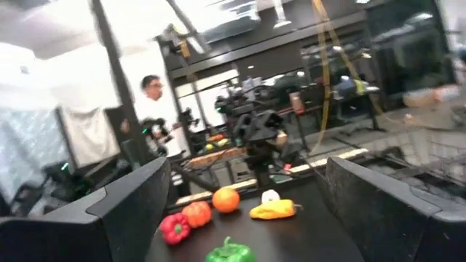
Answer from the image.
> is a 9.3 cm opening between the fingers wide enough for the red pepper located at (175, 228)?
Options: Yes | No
Yes
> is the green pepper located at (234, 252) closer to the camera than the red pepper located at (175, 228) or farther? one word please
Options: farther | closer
closer
